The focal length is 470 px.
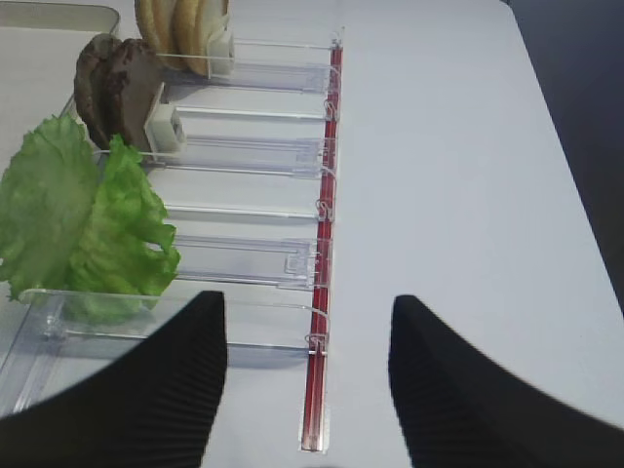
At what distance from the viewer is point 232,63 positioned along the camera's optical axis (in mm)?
452

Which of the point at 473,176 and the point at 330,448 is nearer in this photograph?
the point at 330,448

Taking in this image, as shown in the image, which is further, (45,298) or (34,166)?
(45,298)

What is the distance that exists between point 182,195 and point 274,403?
178 millimetres

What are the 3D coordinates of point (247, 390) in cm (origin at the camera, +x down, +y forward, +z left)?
(10.2, 28.5, 4.0)

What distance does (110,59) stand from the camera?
330mm

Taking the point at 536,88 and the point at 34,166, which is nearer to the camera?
the point at 34,166

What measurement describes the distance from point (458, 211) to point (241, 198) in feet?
0.560

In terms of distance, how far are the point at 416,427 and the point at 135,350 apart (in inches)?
2.28

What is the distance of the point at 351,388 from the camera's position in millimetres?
286

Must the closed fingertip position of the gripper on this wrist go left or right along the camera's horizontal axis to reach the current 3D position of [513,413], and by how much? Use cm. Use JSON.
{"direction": "right", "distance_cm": 2.8}

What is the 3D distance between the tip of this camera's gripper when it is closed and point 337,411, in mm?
178

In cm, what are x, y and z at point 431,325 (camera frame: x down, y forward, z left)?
(2.2, 10.0, -2.5)

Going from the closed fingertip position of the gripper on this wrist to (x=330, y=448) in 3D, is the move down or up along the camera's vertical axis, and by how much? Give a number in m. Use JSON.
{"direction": "down", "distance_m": 0.102}

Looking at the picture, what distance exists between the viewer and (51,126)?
262 mm

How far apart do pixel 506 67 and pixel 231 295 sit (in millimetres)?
365

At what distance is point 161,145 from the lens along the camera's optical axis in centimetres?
38.0

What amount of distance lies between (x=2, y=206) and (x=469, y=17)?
50.5 cm

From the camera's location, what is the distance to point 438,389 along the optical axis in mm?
85

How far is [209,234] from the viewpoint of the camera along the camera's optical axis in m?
0.354

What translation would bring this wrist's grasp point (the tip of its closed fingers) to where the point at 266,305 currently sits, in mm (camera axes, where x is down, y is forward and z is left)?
(33, 196, 32)

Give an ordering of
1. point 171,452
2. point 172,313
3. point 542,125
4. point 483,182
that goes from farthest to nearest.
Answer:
point 542,125 > point 483,182 > point 172,313 > point 171,452

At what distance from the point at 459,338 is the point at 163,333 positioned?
5.9cm

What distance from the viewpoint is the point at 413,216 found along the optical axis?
36.7 cm

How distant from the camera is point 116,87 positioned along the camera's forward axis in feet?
1.056

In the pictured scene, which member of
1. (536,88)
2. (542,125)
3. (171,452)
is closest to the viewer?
(171,452)

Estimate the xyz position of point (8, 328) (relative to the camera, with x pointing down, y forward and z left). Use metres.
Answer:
(0.069, 0.307, 0.196)
